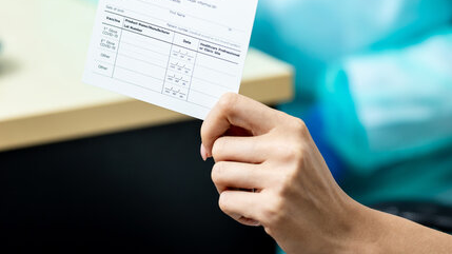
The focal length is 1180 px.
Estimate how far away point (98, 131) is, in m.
1.086
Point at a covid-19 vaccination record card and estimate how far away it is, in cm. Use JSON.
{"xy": [170, 32], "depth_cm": 75.7}
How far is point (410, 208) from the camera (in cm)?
98.5
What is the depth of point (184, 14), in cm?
75.2
